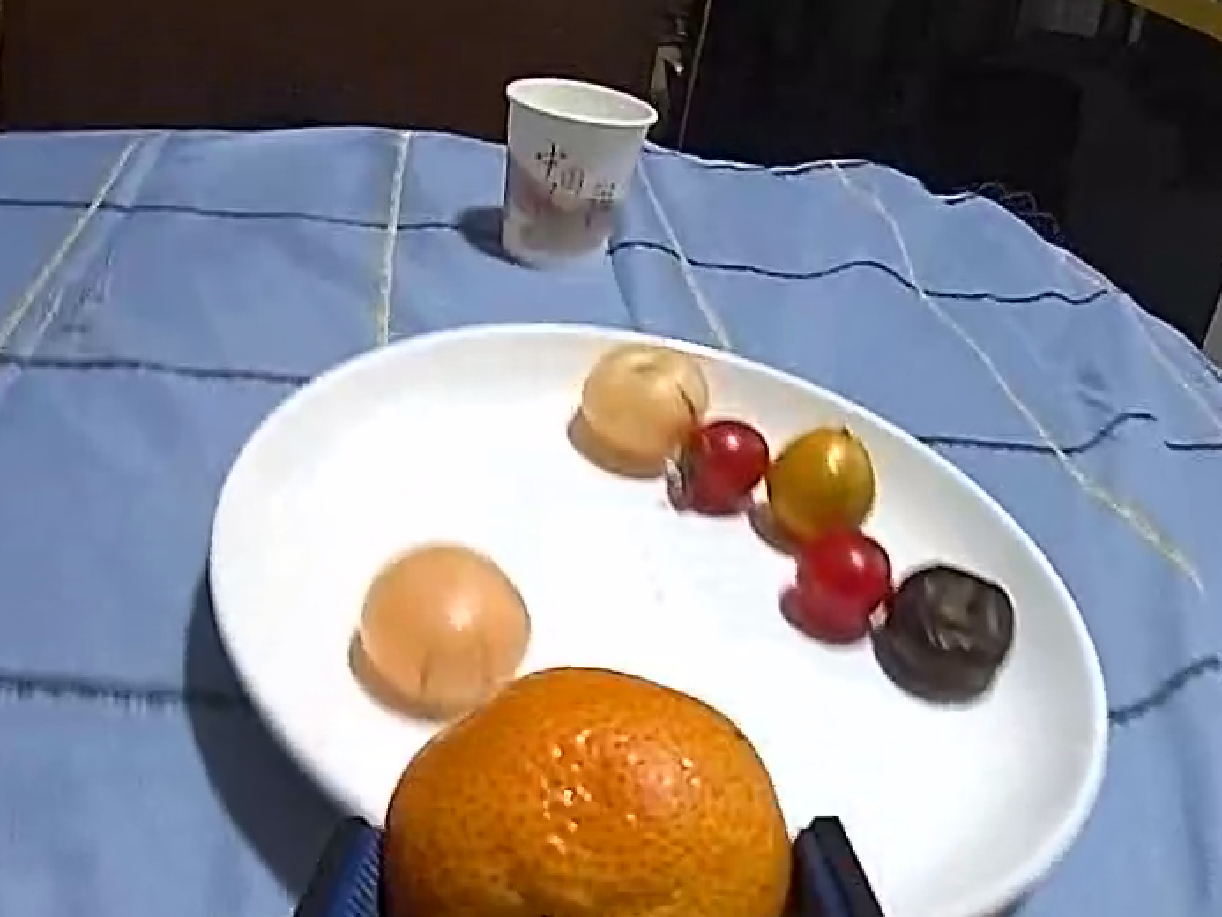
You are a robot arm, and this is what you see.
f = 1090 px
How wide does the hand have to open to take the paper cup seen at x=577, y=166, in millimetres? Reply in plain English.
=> To grasp the paper cup seen at x=577, y=166, the gripper must open about 61 millimetres.
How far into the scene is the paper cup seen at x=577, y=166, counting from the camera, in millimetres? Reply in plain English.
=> The camera is separated from the paper cup seen at x=577, y=166 by 478 millimetres.
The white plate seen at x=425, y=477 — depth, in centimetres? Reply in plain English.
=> The estimated depth of the white plate seen at x=425, y=477 from the camera is 34 centimetres.
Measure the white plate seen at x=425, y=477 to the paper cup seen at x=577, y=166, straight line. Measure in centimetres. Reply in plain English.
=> Between the white plate seen at x=425, y=477 and the paper cup seen at x=577, y=166, the distance is 22 centimetres.
